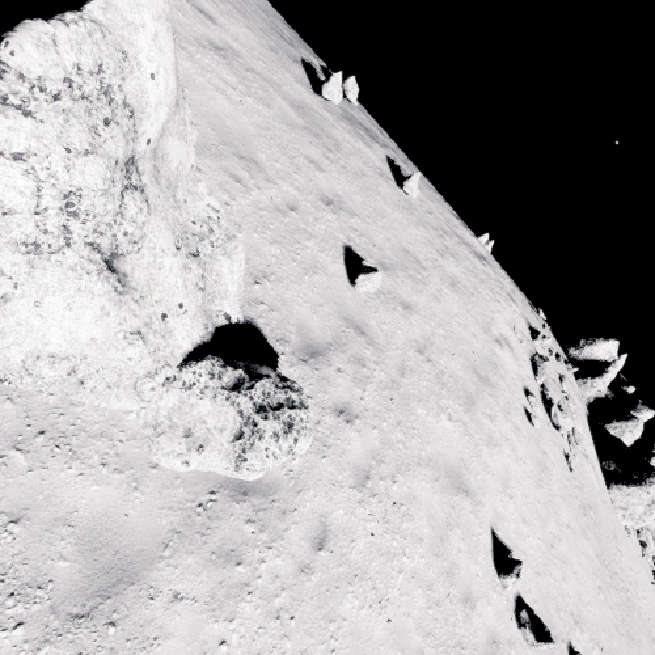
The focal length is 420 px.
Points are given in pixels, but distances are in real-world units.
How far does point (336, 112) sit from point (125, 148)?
1081 cm

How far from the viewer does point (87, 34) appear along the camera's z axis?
10.4 feet

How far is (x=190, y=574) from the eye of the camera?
13.4ft

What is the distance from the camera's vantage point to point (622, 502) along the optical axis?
822 inches

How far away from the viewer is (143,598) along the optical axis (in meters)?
3.65

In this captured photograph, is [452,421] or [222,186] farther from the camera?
[452,421]

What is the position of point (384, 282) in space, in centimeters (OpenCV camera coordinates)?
(132, -106, 1022)

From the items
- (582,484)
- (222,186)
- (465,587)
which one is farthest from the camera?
(582,484)

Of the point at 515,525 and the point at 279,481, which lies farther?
the point at 515,525

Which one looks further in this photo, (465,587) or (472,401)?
(472,401)

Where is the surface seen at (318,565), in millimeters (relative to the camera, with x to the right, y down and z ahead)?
(-122, 3084, 5339)

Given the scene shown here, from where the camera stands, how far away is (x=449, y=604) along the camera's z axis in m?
7.11

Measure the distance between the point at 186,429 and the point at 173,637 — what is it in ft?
6.34

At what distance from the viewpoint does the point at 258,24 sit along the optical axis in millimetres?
11897

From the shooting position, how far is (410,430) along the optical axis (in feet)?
27.6

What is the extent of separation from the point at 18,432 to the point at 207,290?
106 inches

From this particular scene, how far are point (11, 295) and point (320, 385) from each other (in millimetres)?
4558

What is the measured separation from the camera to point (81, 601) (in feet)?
10.8

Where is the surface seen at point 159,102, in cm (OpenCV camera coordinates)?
(-163, -216, 399)

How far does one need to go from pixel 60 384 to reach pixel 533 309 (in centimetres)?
2543

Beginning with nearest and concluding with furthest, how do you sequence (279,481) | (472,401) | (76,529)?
(76,529) → (279,481) → (472,401)

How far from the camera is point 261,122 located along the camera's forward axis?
29.8 feet

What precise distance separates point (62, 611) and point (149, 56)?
4.82m
